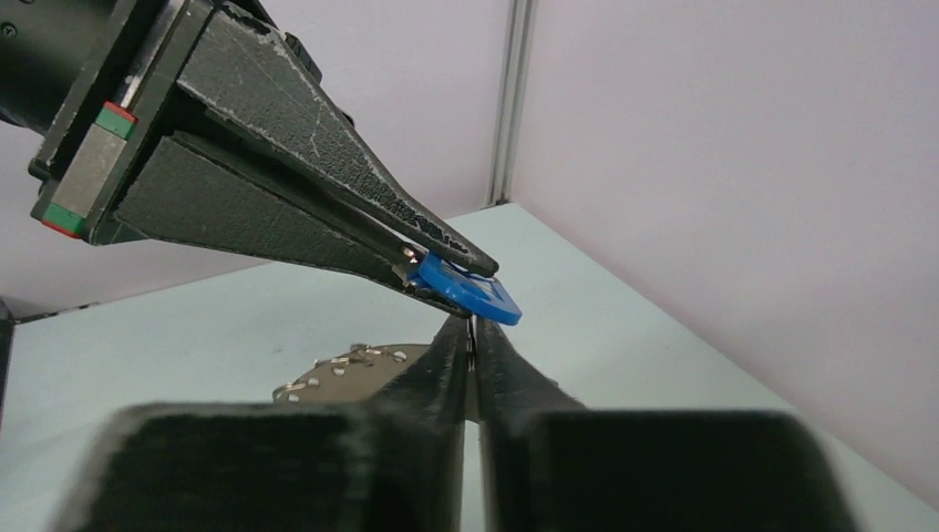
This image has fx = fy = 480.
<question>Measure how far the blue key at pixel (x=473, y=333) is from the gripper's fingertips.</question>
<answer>0.026 meters</answer>
